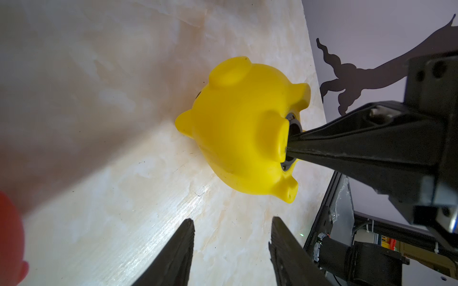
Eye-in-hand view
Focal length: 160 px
the yellow piggy bank vert. offset from the tool axis, wrist cam: up by 50 millimeters
the yellow piggy bank distance along gripper axis: 37 millimeters
